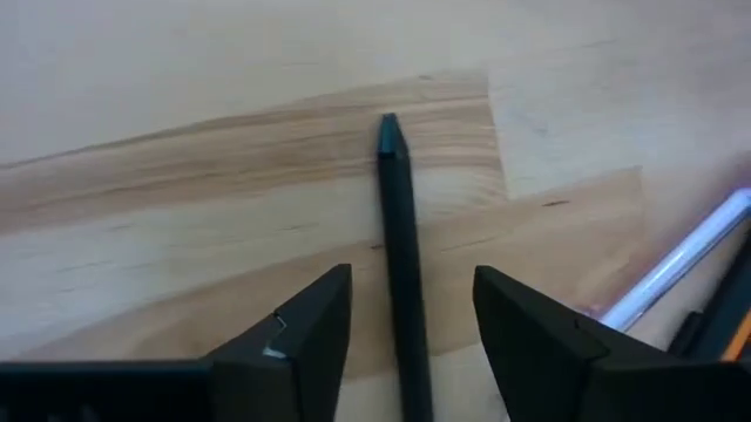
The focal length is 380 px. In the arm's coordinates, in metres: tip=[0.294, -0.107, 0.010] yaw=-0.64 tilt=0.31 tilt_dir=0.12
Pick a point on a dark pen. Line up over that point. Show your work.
Dark pen: pixel (399, 223)
Going straight down, the gripper lands at: (407, 275)
Offset right in the picture ≈ -0.003 m
Offset up in the picture ≈ 0.015 m
Picture right, in the arm's axes = (cos(yaw), sin(yaw)) = (cos(-0.64), sin(-0.64)) = (0.802, -0.597)
Picture up, in the arm's axes = (-sin(yaw), cos(yaw)) = (0.597, 0.802)
Move = offset right × picture right + offset up × picture up = -0.003 × (0.802, -0.597) + 0.015 × (0.597, 0.802) = (0.007, 0.014) m
Target = tip + move = (0.294, -0.107) + (0.007, 0.014) = (0.301, -0.093) m
Length of the move = √(0.007² + 0.014²) = 0.016 m
Lined up before moving (within 0.02 m)? 0.016 < 0.02, so yes
